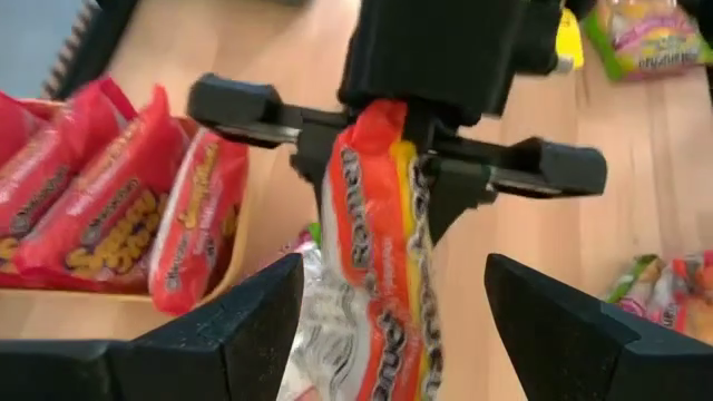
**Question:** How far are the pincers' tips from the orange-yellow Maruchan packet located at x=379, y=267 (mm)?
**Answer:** 8

